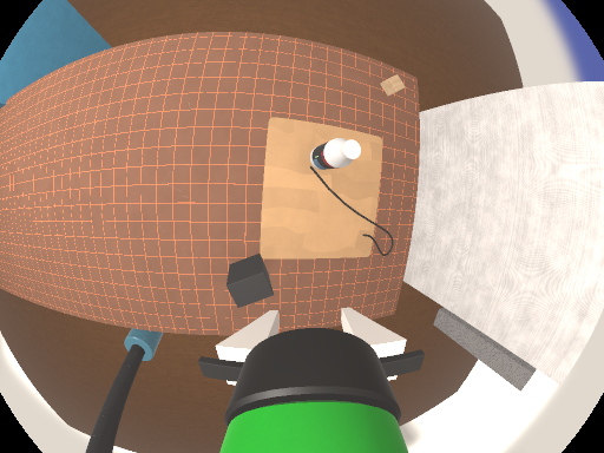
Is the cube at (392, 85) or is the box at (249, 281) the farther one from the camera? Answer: the cube
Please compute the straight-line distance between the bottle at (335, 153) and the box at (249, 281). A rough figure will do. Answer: around 25 centimetres
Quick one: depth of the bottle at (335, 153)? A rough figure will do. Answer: around 32 centimetres
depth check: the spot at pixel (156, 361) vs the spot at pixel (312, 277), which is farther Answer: the spot at pixel (156, 361)
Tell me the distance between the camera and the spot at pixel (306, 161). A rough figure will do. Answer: around 42 centimetres
